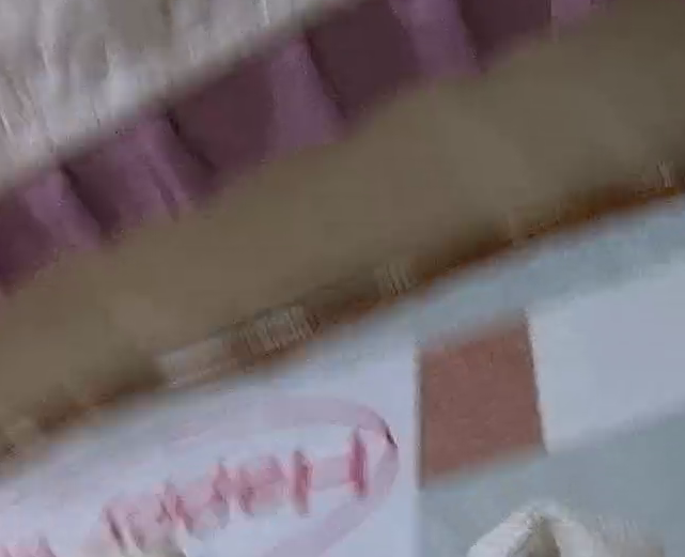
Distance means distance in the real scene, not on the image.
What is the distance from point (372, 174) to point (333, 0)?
7.8cm

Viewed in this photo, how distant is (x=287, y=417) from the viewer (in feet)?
1.071

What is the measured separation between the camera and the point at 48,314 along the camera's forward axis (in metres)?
0.388

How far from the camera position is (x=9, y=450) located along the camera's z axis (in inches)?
17.80

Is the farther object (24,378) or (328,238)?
(24,378)

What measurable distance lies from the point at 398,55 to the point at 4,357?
267 millimetres

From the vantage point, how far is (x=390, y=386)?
30.7 cm

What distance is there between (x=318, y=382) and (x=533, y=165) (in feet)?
0.412

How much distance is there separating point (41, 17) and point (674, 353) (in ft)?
0.870

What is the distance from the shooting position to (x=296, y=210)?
1.119 ft

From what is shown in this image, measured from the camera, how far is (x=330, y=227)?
34.6cm

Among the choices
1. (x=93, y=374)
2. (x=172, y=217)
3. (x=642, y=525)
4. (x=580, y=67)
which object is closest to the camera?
(x=642, y=525)

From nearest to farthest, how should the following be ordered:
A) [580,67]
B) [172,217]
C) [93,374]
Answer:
[580,67]
[172,217]
[93,374]

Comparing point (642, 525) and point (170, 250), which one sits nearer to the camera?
point (642, 525)

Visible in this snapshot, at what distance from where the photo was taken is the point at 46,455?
0.420 metres

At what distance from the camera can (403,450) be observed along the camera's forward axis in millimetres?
276

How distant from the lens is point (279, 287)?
368 millimetres

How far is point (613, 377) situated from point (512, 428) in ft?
0.124

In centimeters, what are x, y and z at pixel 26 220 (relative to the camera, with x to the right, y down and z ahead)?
(-14.4, -3.0, 34.5)

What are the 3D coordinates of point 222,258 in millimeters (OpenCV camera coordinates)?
(-54, -10, 359)

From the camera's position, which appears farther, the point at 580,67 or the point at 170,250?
the point at 170,250

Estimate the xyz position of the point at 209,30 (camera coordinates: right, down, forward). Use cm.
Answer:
(-5.1, -9.3, 28.7)

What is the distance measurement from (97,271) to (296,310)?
9.8cm
